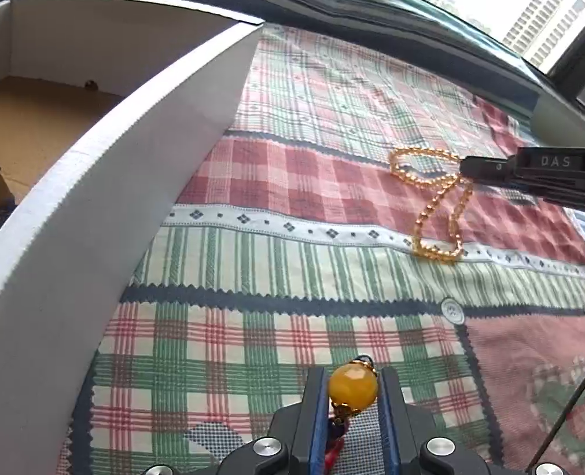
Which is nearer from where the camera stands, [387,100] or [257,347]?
[257,347]

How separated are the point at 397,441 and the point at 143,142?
0.485 feet

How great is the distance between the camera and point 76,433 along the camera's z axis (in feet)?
0.420

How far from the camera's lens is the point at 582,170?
0.435ft

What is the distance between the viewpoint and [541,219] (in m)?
0.393

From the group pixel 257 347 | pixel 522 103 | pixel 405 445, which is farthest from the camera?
pixel 522 103

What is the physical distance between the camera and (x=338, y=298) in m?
0.222

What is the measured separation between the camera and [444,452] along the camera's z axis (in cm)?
6.6

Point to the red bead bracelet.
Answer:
[334, 448]

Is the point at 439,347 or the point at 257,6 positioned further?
the point at 257,6

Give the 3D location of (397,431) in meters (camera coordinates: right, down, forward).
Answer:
(0.025, 0.048, 0.077)

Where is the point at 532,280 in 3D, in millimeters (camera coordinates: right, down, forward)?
(241, 38, 301)

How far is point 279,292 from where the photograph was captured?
0.213m

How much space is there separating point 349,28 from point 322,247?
462mm

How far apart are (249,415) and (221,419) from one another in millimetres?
14

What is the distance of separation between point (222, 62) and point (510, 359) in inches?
11.56

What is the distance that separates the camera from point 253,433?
15.4 cm

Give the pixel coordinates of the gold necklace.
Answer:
(437, 217)

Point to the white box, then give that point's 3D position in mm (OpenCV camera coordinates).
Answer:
(64, 263), at (-82, 6, 108)

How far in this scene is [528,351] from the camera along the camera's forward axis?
0.237 m
